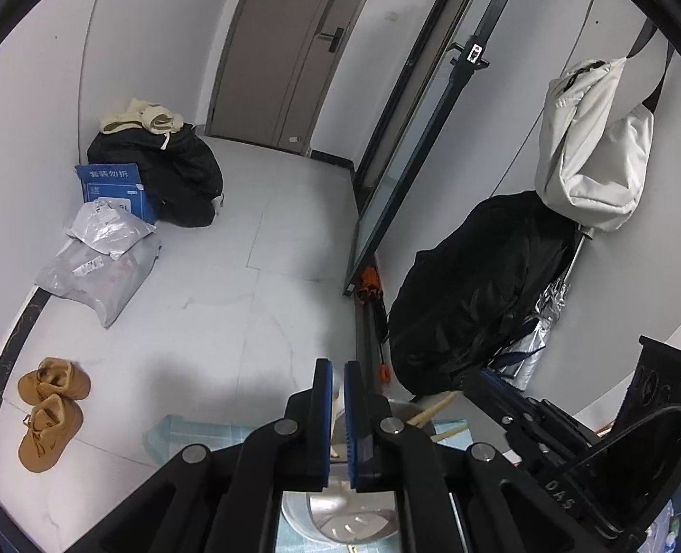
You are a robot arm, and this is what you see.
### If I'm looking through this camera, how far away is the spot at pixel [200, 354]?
Somewhere near 30 inches.

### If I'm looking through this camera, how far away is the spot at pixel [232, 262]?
Somewhere near 43 inches.

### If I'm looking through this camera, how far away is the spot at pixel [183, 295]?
Somewhere near 35 inches.

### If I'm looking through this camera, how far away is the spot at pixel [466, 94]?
Somewhere near 30 inches.

